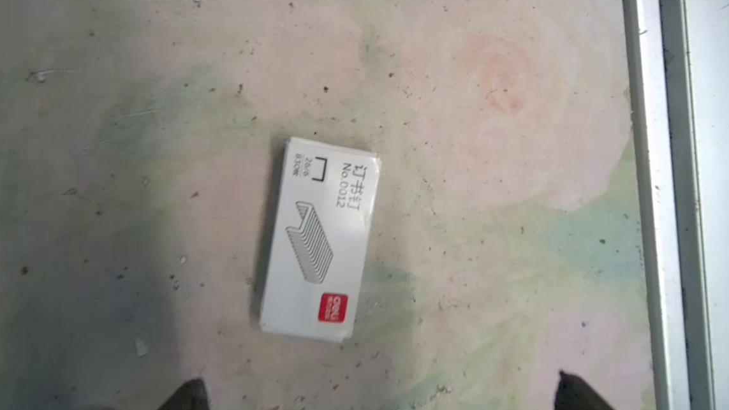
<question>Which way should you move, and how far in each direction, so you point directly at the aluminium rail at pixel (712, 128)?
a. left: 0.128 m, up: 0.021 m
b. right: 0.128 m, down: 0.021 m
c. right: 0.128 m, up: 0.021 m
d. left: 0.128 m, down: 0.021 m</question>
<answer>c. right: 0.128 m, up: 0.021 m</answer>
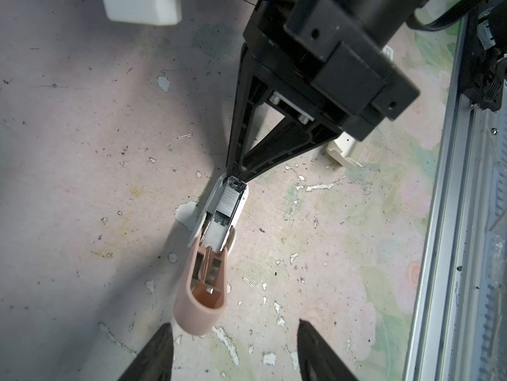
<question>Which way should you move, and how far in each direction, so you point directly at the staples at pixel (230, 197)?
a. left: 0.002 m, down: 0.020 m
b. left: 0.002 m, up: 0.020 m</question>
<answer>b. left: 0.002 m, up: 0.020 m</answer>
